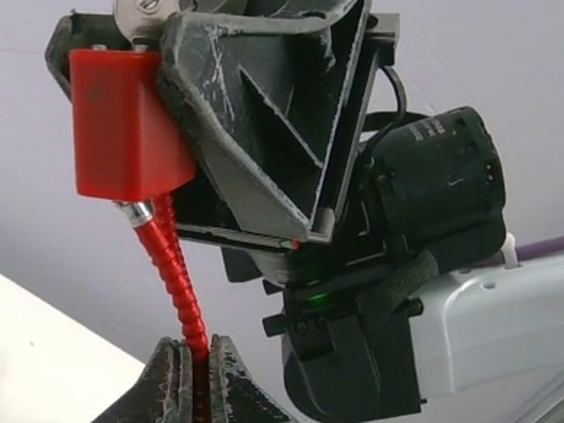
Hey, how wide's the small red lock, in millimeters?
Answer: About 22 mm
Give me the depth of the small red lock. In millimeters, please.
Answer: About 116 mm
